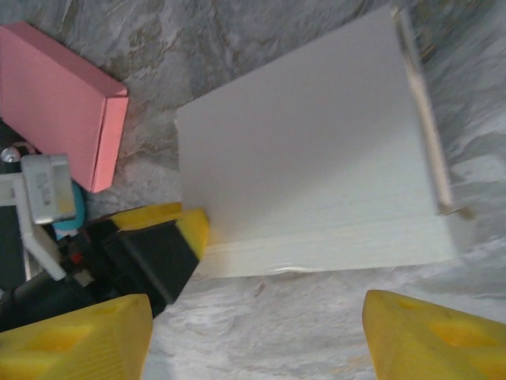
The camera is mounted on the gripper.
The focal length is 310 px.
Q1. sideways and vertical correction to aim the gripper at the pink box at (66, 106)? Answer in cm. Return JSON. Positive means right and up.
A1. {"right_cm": -22.3, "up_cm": 0.7}

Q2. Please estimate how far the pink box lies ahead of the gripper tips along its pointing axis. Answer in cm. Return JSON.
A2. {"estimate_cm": 30.2}

